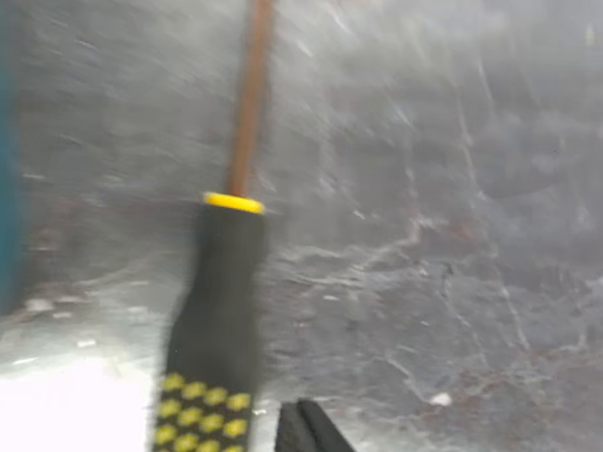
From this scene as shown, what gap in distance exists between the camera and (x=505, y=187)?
0.18m

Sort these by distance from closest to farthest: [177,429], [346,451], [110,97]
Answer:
[346,451]
[177,429]
[110,97]

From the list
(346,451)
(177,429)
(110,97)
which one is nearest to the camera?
(346,451)

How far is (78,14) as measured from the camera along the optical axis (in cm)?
16.5

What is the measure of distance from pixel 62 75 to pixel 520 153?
0.13 metres

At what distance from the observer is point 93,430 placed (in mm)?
167

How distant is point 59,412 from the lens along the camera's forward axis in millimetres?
166

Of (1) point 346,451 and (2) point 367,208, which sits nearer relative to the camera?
(1) point 346,451

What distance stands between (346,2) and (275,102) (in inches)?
1.36

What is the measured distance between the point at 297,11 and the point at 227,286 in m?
0.08

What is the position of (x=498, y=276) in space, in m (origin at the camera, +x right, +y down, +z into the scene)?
(0.048, 0.011, 0.176)

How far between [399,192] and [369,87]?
2.9cm

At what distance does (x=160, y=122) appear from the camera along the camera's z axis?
0.17 metres

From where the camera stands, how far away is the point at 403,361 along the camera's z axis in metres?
0.17

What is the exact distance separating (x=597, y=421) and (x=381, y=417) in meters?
0.05

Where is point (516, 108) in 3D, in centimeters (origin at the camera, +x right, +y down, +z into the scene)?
(5.5, -3.1, 17.6)

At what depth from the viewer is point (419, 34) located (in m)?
0.17

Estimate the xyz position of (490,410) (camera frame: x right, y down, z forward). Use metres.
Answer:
(0.044, 0.042, 0.176)

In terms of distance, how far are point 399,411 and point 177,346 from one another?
6.2cm

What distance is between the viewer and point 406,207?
0.570 ft

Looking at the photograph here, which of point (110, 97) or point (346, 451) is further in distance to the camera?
point (110, 97)

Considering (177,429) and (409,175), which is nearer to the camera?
(177,429)

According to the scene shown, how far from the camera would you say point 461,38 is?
0.574 ft
